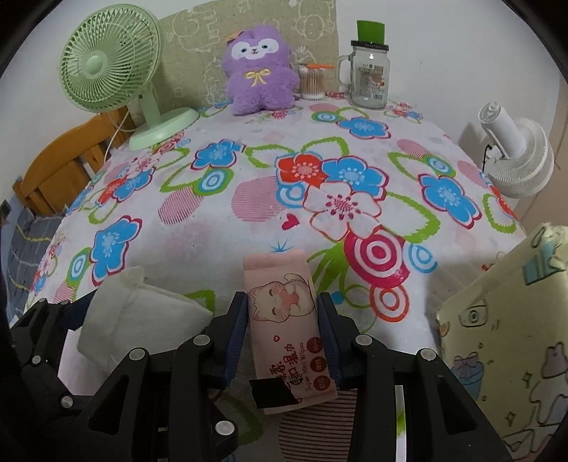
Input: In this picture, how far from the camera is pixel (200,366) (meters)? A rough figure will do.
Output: 0.06 m
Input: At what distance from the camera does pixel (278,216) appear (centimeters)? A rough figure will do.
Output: 18 cm
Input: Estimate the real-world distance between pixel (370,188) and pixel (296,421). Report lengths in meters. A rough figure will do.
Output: 0.20 m
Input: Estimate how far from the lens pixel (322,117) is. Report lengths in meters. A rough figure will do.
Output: 0.31 m
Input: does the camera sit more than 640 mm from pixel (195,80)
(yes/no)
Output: no
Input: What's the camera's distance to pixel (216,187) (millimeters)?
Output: 218 mm
